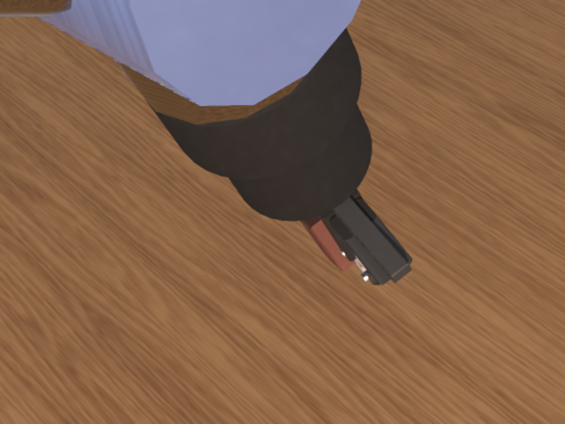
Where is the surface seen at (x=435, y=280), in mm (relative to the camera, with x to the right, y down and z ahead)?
(87, 39, 712)

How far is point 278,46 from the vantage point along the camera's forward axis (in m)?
0.344

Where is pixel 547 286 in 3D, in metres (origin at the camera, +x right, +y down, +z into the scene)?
(0.150, 0.042, 0.704)

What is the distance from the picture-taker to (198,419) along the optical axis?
635 mm

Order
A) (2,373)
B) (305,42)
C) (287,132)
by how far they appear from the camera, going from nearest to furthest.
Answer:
(305,42)
(287,132)
(2,373)

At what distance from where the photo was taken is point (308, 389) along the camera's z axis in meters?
0.649

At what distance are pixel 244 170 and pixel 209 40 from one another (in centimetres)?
10.4

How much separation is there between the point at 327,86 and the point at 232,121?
34 millimetres

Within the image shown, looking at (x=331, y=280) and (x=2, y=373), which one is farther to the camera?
(x=331, y=280)

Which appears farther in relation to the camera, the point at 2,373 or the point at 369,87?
the point at 369,87

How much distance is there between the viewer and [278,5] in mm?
337

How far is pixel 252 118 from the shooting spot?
0.396m

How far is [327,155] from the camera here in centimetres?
44.2

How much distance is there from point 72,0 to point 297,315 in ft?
1.291

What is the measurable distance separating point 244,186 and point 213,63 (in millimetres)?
131

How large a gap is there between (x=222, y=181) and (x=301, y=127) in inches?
15.31

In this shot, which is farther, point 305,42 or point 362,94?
point 362,94

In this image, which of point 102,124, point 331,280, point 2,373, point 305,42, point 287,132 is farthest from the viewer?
point 102,124

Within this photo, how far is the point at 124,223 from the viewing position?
0.765 metres

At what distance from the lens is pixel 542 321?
0.682 metres

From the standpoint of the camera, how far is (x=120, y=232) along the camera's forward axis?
2.486ft

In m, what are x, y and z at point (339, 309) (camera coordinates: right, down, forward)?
(0.032, 0.054, 0.696)

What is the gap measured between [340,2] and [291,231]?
0.403 meters
